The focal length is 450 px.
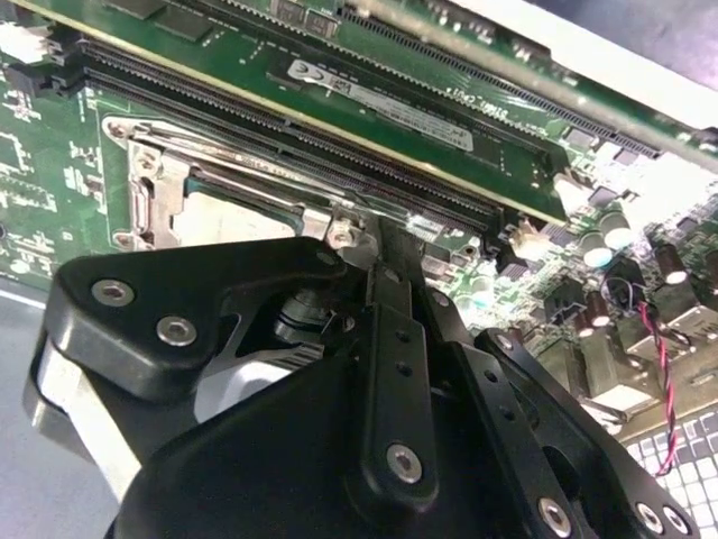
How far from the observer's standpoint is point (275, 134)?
0.138 meters

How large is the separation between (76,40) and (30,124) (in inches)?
1.99

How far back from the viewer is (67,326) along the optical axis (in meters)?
0.069

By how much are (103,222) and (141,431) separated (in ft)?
0.467

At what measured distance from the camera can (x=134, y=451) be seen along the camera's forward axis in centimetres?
6.4

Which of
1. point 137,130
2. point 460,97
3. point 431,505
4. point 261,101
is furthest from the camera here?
point 137,130

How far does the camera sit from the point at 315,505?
6.0cm

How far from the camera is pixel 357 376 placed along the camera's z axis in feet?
0.278

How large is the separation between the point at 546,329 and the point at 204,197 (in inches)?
5.73

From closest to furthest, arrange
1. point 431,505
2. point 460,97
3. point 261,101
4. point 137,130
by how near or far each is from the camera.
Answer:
point 431,505
point 261,101
point 460,97
point 137,130

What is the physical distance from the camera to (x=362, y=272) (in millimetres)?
126

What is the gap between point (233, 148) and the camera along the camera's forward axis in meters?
0.141

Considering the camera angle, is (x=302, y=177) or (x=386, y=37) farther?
(x=302, y=177)

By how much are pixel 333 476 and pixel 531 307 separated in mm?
135

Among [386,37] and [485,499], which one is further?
[386,37]

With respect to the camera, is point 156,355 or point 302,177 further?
point 302,177

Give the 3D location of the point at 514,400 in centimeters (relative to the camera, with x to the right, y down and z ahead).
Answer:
(3.2, 2.8, 9.1)

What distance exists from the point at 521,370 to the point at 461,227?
0.177 ft

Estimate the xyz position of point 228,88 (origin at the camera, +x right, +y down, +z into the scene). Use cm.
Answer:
(-2.7, -3.8, 9.4)

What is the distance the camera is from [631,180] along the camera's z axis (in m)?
0.131

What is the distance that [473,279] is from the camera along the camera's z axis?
6.74 inches

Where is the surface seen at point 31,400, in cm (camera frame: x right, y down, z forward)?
(-6.0, 2.5, 8.0)

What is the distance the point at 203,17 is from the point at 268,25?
0.016 m
